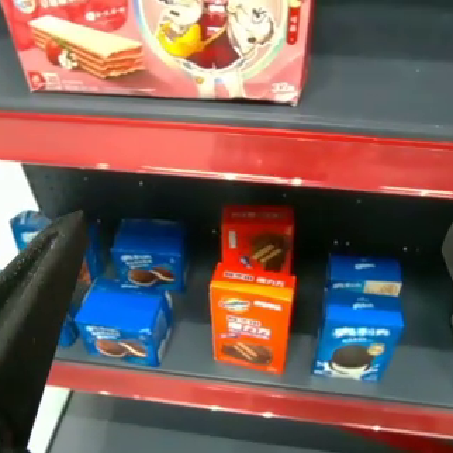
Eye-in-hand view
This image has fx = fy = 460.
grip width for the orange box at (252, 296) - 4 inches
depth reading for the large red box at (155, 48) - 13 inches
